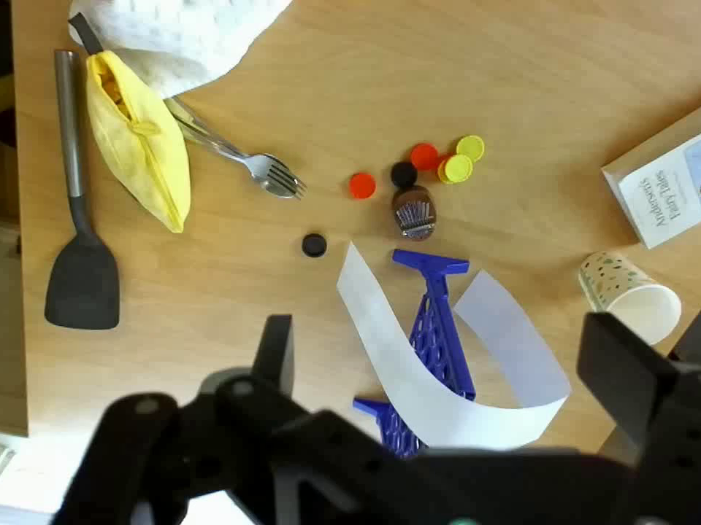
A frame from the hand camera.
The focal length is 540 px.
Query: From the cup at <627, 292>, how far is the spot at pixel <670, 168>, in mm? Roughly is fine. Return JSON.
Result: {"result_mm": 148}
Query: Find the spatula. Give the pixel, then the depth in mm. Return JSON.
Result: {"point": [83, 280], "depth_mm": 695}
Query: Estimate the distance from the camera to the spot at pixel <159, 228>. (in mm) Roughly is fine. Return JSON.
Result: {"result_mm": 686}
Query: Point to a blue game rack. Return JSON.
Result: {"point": [442, 335]}
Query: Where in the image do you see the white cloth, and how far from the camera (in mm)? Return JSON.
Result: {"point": [182, 37], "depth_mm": 494}
